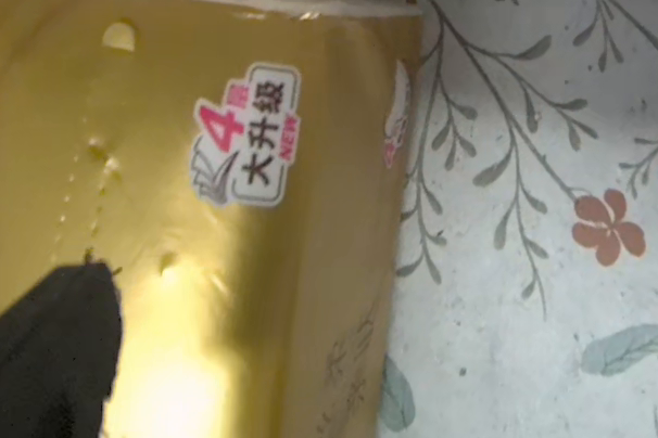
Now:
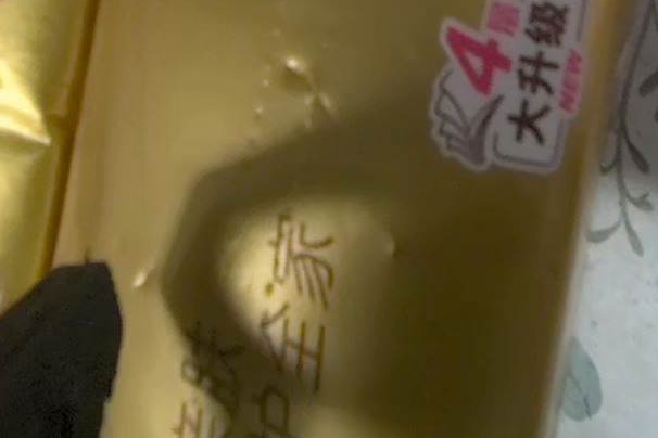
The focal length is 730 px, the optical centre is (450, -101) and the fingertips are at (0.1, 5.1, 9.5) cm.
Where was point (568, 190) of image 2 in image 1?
[292, 219]
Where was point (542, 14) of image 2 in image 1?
[264, 90]
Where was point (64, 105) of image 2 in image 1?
out of view
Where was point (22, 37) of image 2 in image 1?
out of view
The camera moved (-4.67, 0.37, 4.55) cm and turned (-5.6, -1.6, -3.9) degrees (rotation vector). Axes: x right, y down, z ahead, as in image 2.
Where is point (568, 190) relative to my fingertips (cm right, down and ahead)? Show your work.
Same point in image 1: (292, 219)
Lens distortion: small
Corrected for the turn = (292, 219) rotated by (5.6, 1.6, 3.9) degrees = (300, 126)
Shift in x = 300 − 568 = -268 px
Pixels from centre = 300 − 450 = -150 px
Depth = (focal length × move right − pixels from centre × move ahead) ÷ shift = (730 × (-4.67) − (-150) × 4.55) ÷ (-268) = (-3409.1 − (-682.5)) ÷ (-268) = -2726.6 ÷ (-268) = 10.2 cm
Right of the camera ≈ 1.7 cm
Down from the camera ≈ 3.8 cm
From the fingertips = (right, down, depth) − fingertips = (1.7, 3.8, 10.2) − (0.1, 5.1, 9.5) = (1.6, -1.3, 0.7) cm
Would closing now pinch that exact spot? maybe
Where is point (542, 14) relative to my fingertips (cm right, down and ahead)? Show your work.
Same point in image 1: (264, 90)
Lens distortion: small
Corrected for the turn = (264, 90) rotated by (5.6, 1.6, 3.9) degrees = (279, 3)
Shift in x = 279 − 542 = -263 px
Pixels from centre = 279 − 450 = -171 px
Depth = (focal length × move right − pixels from centre × move ahead) ÷ shift = (730 × (-4.67) − (-171) × 4.55) ÷ (-263) = (-3409.1 − (-778.05)) ÷ (-263) = -2631.05 ÷ (-263) = 10.0 cm
Right of the camera = (x − centre x) × depth ÷ focal length = (542 − 450) × 10.0 ÷ 730 = 1.3 cm
Down from the camera = (y − centre y) × depth ÷ focal length = (14 − (-101)) × 10.0 ÷ 730 = 1.6 cm
From the fingertips = (right, down, depth) − fingertips = (1.3, 1.6, 10.0) − (0.1, 5.1, 9.5) = (1.2, -3.5, 0.5) cm
Would closing now pinch that exact spot? no
